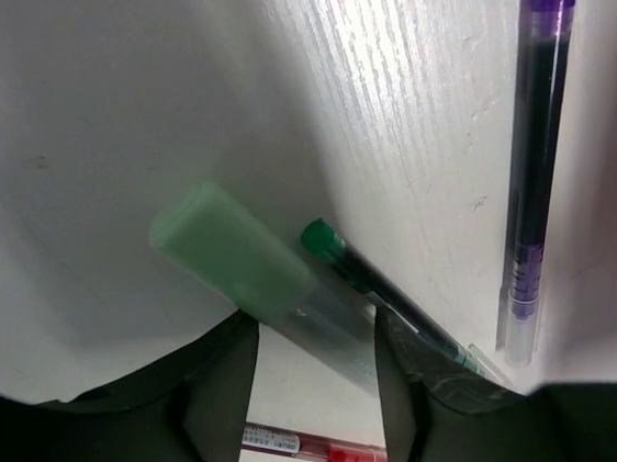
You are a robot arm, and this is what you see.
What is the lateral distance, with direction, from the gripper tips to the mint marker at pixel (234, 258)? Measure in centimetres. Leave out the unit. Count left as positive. 2.2
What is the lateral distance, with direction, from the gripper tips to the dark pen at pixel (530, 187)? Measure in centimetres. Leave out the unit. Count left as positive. -6.8
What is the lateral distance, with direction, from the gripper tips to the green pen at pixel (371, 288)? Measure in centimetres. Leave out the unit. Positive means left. -2.0
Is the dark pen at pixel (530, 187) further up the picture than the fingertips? yes
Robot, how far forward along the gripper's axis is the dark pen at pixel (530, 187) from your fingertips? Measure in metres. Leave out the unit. 0.023
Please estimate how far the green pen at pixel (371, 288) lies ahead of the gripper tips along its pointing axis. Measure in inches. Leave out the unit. 0.3
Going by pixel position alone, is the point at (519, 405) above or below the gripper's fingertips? below
